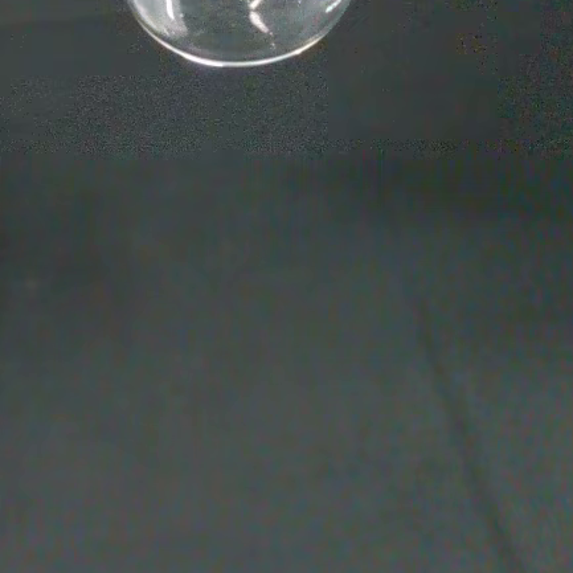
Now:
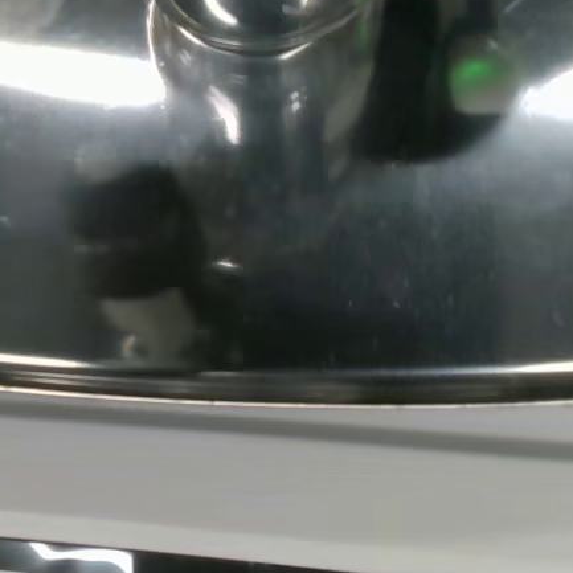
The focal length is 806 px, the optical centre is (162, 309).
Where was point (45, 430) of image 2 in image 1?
out of view
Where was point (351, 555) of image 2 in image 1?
out of view
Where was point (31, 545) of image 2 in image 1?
out of view
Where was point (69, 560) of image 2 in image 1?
out of view
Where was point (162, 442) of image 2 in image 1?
out of view
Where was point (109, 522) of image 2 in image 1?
out of view
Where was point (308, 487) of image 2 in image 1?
out of view
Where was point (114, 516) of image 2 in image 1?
out of view
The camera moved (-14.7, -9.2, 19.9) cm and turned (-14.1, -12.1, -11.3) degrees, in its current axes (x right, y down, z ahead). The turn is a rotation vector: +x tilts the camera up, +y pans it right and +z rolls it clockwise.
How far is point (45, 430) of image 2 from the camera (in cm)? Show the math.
Match in image 1: out of view, so can't triangulate
Depth ≈ 15.2 cm
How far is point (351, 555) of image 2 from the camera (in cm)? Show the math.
Match in image 1: out of view, so can't triangulate
Depth ≈ 13.8 cm
